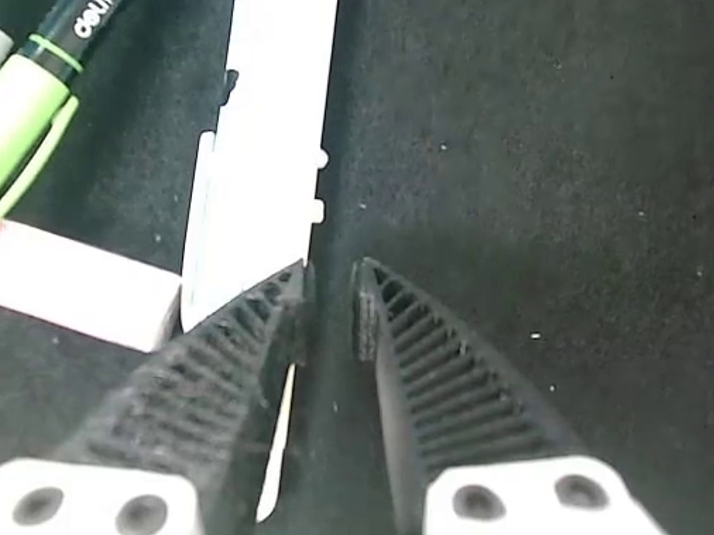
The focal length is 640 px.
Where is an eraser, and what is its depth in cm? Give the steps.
Position in the image: (50, 287)
Edges: (32, 315), (58, 236)
Size in the image = √((58 − 32)² + (315 − 236)²) = 83 px
Physical size ≈ 1.6 cm
Depth = focal length × physical size / size in the image = 640 × 1.6 / 83 = 12.3 cm
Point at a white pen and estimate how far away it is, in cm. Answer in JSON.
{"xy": [273, 102], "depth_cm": 14.0}
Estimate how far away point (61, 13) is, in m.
0.13
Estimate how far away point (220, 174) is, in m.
0.14
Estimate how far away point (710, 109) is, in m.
0.15
